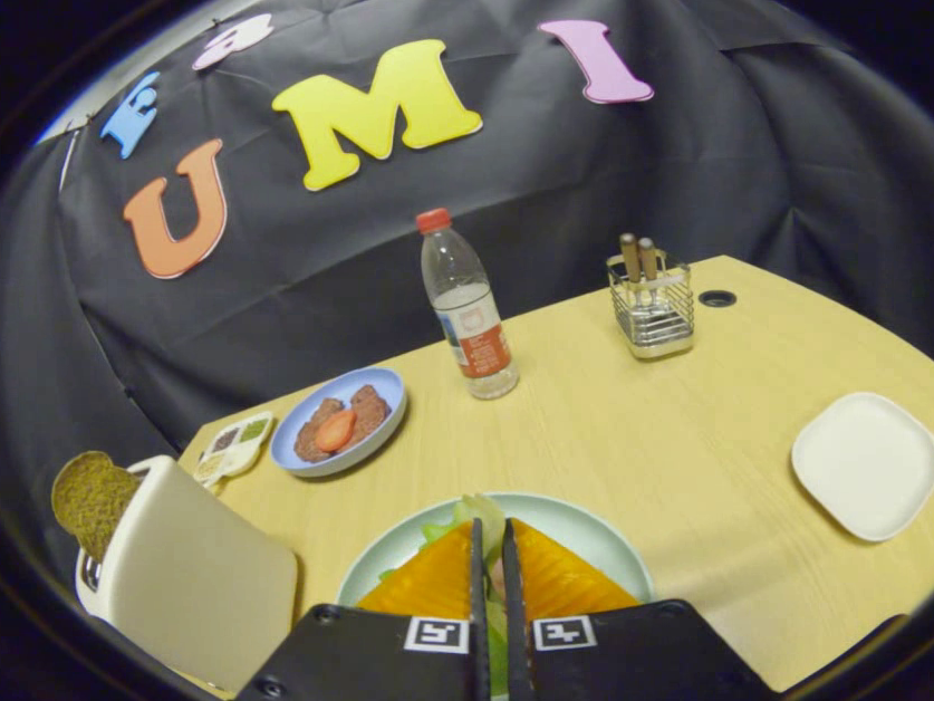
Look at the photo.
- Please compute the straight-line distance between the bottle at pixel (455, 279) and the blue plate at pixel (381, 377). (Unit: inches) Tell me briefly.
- Estimated: 9.2 inches.
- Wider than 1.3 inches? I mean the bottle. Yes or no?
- yes
